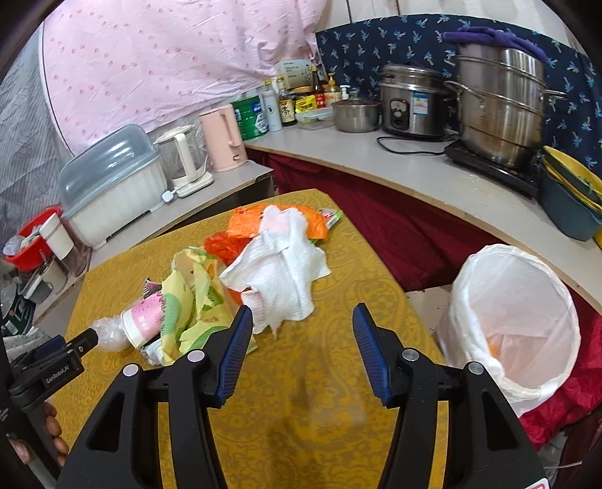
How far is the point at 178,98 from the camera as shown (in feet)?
2.223

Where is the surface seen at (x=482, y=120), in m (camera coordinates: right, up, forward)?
(0.417, 0.307, 0.351)

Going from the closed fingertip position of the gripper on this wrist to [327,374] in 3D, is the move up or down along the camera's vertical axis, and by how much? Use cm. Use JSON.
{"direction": "down", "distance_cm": 9.3}

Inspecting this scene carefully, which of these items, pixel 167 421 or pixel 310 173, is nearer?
pixel 167 421

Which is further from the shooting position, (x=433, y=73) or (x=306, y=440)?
(x=433, y=73)

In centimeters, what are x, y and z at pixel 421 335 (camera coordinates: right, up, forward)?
(13.9, -9.7, 23.5)

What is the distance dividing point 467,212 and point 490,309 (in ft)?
0.641

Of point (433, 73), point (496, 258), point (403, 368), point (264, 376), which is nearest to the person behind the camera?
point (403, 368)

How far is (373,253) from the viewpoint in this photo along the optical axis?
352 mm

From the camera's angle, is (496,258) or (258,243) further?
(496,258)

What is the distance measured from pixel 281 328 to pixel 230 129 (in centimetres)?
70.8

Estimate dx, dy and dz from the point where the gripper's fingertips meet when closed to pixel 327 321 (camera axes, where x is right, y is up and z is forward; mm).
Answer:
(29, -47, 145)

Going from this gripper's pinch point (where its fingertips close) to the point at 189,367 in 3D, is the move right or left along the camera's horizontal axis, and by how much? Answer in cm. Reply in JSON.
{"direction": "left", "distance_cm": 4.0}

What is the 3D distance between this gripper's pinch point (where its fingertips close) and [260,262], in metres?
0.141

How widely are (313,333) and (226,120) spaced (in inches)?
29.00

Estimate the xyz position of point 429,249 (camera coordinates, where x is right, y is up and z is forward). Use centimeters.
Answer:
(36.1, 1.0, 59.3)

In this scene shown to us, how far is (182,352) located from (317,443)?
0.158m

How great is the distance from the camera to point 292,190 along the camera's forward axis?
90.3 cm

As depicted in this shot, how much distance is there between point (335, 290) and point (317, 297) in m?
0.026

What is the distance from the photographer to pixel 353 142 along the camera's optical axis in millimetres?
666

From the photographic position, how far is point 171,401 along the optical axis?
2.01 inches

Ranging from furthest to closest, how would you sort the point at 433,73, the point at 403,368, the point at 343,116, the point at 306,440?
the point at 343,116, the point at 433,73, the point at 306,440, the point at 403,368

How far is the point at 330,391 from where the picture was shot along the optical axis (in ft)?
0.687

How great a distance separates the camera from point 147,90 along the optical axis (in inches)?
22.30

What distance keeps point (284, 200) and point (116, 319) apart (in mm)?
404

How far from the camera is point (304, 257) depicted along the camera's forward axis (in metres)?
0.290

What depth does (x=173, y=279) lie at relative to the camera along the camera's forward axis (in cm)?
25.2
